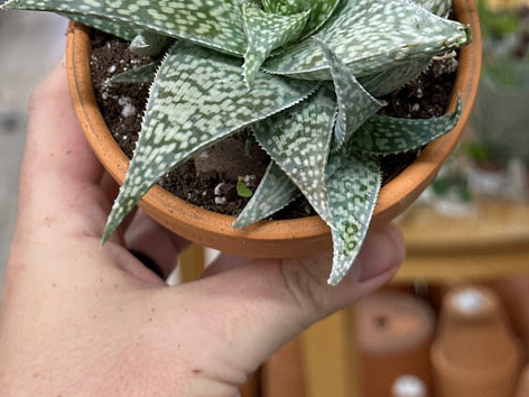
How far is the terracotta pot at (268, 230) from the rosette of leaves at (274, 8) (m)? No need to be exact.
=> about 0.06 metres
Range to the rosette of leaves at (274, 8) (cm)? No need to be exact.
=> about 31 centimetres
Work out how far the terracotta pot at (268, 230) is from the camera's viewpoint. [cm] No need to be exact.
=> about 30 centimetres
